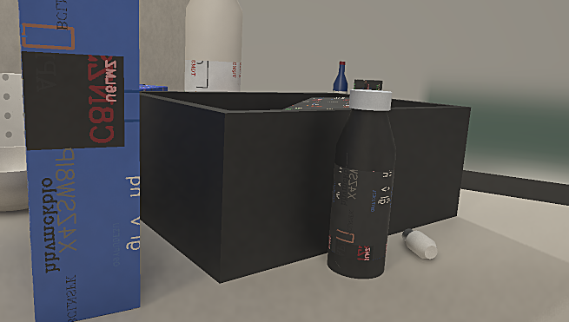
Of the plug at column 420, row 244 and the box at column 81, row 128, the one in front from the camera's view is the box.
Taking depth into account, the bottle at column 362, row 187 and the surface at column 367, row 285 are 7.1 cm apart.
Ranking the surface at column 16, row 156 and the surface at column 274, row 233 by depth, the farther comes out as the surface at column 16, row 156.
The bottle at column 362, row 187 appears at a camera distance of 32.2 cm.
